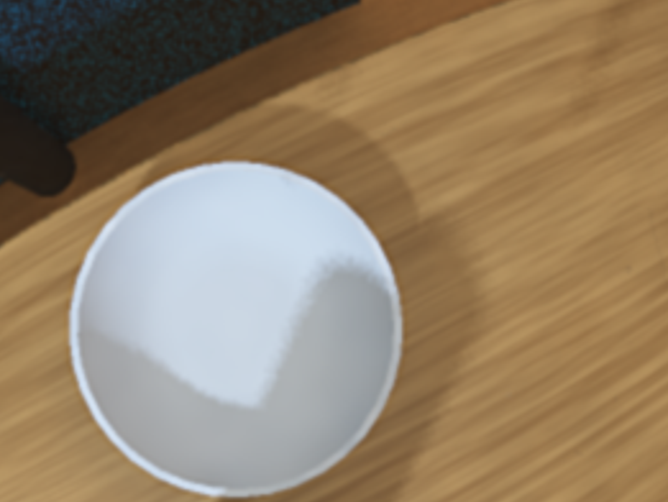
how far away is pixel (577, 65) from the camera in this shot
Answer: About 27.0 centimeters
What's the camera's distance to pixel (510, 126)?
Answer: About 26.4 centimeters
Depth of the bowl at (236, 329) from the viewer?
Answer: About 24.1 centimeters
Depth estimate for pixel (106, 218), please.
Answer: About 24.5 centimeters
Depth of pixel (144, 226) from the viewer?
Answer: About 22.8 centimeters
